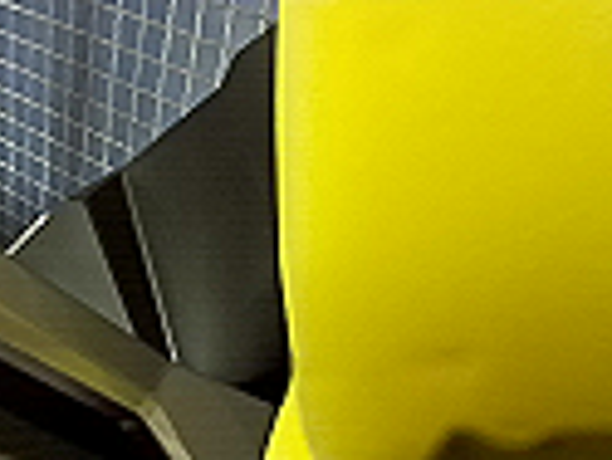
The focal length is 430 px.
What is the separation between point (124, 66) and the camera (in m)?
0.697

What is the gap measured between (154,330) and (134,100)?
1.447ft

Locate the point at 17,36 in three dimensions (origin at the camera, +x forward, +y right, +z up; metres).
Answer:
(0.805, -0.526, 0.354)

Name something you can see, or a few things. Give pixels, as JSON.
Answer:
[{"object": "sponge", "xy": [501, 207]}]

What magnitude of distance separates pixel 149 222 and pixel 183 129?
3.93 inches

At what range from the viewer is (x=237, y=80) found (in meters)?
0.306

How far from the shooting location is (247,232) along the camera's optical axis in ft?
1.118

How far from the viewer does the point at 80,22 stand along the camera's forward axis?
0.720 meters

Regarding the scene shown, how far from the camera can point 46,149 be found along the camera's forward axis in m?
0.844

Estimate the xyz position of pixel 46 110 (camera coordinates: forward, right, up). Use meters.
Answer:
(0.816, -0.480, 0.223)

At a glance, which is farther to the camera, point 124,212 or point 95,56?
point 95,56

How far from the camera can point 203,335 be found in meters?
0.385

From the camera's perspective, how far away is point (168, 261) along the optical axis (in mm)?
405

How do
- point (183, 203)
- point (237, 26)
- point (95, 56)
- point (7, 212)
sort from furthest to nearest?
point (7, 212) → point (95, 56) → point (237, 26) → point (183, 203)

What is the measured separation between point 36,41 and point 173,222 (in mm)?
621

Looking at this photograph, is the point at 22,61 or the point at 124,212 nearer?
the point at 124,212

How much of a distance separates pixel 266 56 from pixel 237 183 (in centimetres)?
10.3

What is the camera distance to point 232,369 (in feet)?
1.244
